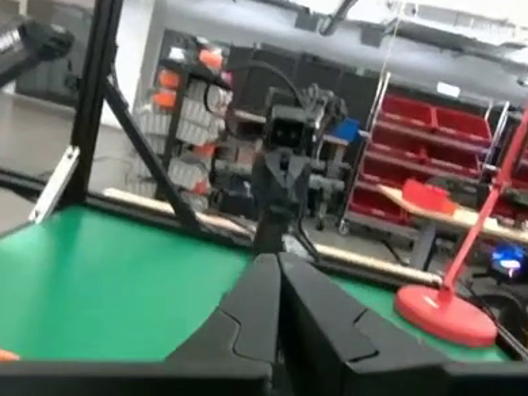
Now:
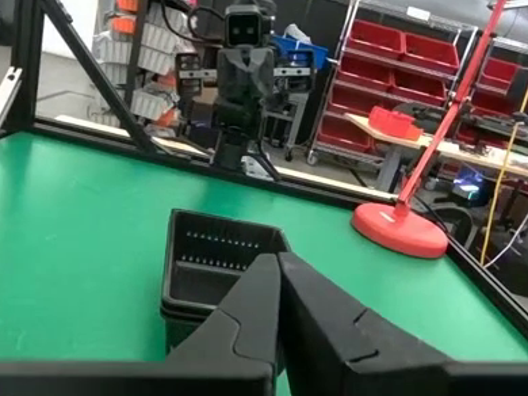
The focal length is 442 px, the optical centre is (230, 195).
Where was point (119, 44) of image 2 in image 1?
[160, 116]
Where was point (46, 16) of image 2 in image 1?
[105, 102]
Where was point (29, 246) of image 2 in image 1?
[85, 324]
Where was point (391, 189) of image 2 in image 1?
[427, 263]
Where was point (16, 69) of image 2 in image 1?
[75, 149]
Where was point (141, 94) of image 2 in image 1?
[177, 163]
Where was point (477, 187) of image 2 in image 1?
[518, 264]
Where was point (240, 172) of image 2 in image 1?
[280, 251]
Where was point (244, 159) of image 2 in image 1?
[284, 237]
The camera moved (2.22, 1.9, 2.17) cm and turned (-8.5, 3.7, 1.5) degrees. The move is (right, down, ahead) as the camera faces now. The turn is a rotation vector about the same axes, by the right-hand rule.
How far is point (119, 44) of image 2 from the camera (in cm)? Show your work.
Same point in image 1: (160, 116)
Lens distortion: small
Corrected for the turn = (160, 116) rotated by (8.5, -3.7, -1.5) degrees = (124, 47)
Shift in x = 124 - 119 = 5 px, too small to triangulate
Depth: about 264.8 cm
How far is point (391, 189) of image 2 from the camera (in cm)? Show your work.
Same point in image 1: (427, 263)
Lens distortion: small
Corrected for the turn = (427, 263) rotated by (8.5, -3.7, -1.5) degrees = (393, 191)
Shift in x = 393 - 391 = 2 px, too small to triangulate
Depth: about 279.7 cm
